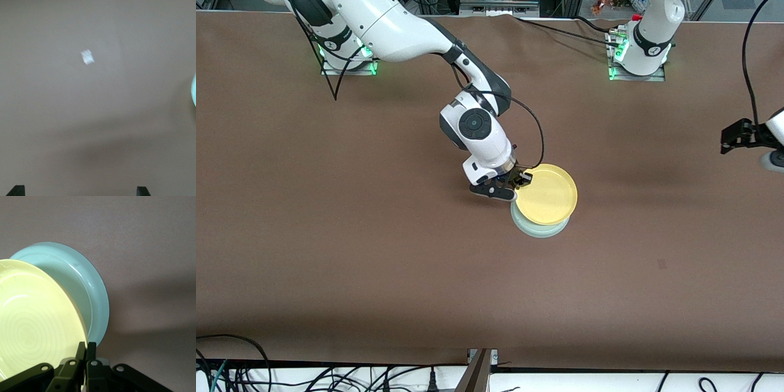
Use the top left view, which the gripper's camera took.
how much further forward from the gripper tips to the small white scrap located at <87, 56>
About 0.362 meters.

